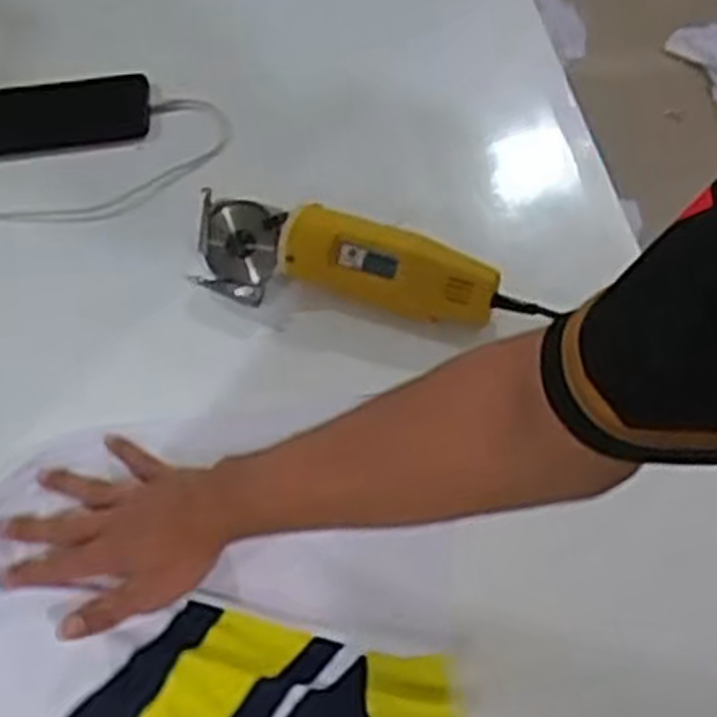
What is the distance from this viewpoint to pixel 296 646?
26.32 inches

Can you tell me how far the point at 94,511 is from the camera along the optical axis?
2.340ft

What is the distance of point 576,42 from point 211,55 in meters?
1.141

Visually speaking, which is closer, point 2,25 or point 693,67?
point 2,25

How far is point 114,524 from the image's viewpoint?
68.2 cm

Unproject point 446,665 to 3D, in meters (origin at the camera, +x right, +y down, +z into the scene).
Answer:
(0.055, 0.192, 0.644)

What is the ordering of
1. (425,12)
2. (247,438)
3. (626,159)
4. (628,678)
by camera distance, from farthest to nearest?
(626,159) → (425,12) → (247,438) → (628,678)

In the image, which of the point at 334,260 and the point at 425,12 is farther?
the point at 425,12

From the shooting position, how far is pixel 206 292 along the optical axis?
81.9 centimetres

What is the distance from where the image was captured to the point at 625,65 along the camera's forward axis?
1909mm

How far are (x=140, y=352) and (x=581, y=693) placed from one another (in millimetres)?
423

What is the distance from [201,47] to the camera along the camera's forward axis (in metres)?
0.962

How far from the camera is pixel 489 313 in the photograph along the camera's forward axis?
76.7 centimetres

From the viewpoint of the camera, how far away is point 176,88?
3.139 feet

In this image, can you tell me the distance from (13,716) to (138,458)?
18.5cm

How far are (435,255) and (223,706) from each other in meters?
0.345

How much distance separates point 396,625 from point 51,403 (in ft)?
1.106

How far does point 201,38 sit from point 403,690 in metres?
0.626

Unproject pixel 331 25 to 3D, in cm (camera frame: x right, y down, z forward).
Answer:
(-2.6, -32.2, 99.2)

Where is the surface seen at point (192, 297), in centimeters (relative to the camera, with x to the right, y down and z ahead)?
(-13.3, -4.9, 82.6)

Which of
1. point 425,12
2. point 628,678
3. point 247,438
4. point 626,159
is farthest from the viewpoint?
point 626,159

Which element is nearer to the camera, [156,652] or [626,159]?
[156,652]

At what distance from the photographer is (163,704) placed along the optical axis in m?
0.642
